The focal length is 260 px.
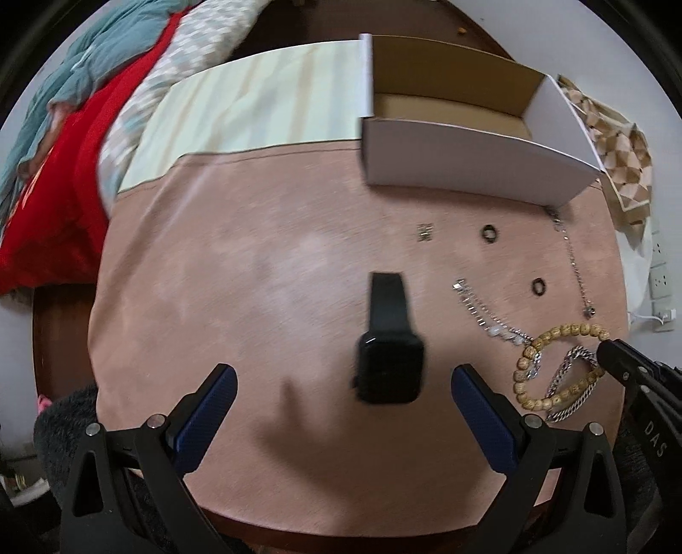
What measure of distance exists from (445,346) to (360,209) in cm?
11.3

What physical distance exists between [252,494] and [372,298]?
180 mm

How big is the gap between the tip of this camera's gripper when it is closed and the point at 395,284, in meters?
0.048

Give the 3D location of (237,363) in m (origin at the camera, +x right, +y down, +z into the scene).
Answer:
(-0.075, 0.053, 0.170)

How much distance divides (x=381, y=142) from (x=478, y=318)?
0.131m

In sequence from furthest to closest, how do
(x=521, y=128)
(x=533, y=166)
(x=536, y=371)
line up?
(x=521, y=128)
(x=536, y=371)
(x=533, y=166)

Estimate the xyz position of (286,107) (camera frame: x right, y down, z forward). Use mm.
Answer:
(-55, -179, 208)

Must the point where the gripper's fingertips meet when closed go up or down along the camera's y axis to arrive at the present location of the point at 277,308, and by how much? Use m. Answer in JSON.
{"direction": "up", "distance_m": 0.022}

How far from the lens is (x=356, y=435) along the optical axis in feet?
0.511

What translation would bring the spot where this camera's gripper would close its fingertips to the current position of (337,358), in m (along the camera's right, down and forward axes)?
(-0.003, 0.010, 0.036)

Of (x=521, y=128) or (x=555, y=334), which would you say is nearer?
(x=555, y=334)

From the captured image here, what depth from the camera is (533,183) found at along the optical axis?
0.474ft

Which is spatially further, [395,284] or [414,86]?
[414,86]

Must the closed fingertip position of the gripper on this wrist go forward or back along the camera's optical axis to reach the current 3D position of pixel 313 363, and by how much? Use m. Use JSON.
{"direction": "forward", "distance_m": 0.036}

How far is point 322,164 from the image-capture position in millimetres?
193

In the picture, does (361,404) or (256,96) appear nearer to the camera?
(361,404)

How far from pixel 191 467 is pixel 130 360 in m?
0.183

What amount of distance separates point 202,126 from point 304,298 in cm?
23.1

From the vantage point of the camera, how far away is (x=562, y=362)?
15.0cm

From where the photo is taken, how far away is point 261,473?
0.154m

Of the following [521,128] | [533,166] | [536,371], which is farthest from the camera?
[521,128]

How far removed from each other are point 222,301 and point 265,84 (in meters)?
0.238

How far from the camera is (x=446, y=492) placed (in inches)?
5.55

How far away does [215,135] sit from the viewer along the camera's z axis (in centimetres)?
19.9

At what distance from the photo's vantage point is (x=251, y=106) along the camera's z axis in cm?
20.5

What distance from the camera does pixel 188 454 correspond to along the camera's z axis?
61mm

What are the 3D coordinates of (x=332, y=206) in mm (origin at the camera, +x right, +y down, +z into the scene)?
(-7, -60, 185)
